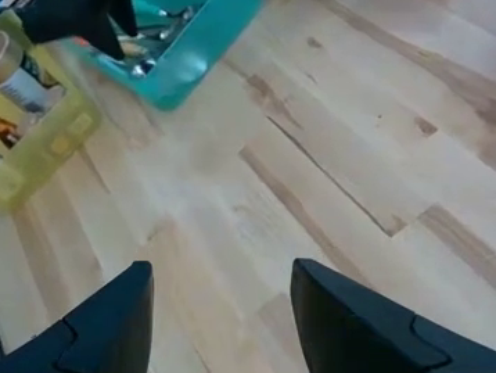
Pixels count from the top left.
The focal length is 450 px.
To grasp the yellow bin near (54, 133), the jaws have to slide left.
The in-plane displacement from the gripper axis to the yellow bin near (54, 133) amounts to 0.160 m left and 0.045 m down.
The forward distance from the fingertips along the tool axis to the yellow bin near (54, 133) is 0.411 m.
